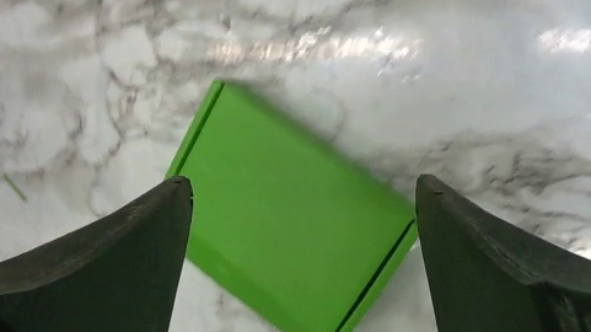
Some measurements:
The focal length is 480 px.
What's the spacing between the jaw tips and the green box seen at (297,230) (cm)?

About 9.9 cm.

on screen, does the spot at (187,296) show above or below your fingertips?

Below.

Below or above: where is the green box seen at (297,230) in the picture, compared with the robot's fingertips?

Below.

